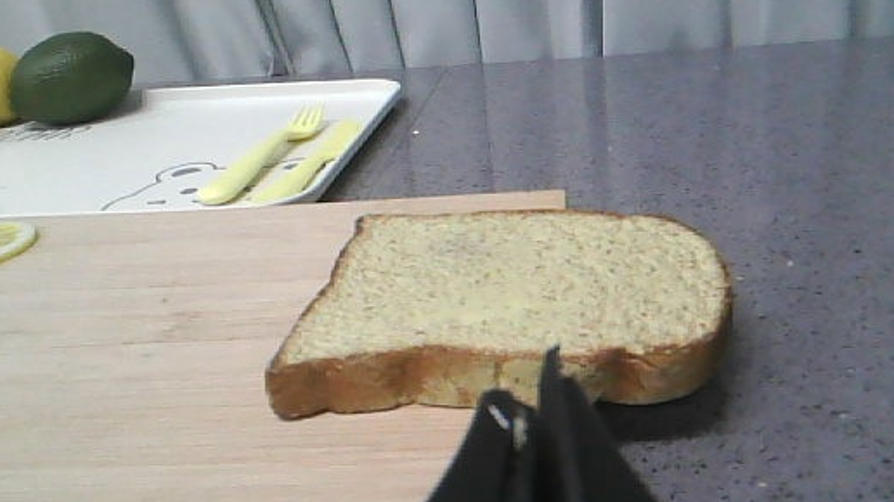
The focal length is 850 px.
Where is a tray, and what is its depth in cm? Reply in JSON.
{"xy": [148, 156], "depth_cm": 56.7}
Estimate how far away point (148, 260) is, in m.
0.375
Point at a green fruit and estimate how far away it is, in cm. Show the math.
Pixel: (75, 75)
Opposite edges: (71, 33), (71, 123)
Size in the image = 123 − 33 = 90 px
Physical size ≈ 6.7 cm
Distance = focal length × physical size ÷ size in the image = 850 × 6.7 ÷ 90 = 63.3 cm
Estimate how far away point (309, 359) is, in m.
0.255
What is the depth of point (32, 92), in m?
0.626
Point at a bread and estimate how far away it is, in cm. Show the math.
Pixel: (440, 308)
Opposite edges: (301, 318), (730, 299)
Size in the image = √((730 − 301)² + (318 − 299)²) = 429 px
Physical size ≈ 13.9 cm
Distance = focal length × physical size ÷ size in the image = 850 × 13.9 ÷ 429 = 27.5 cm
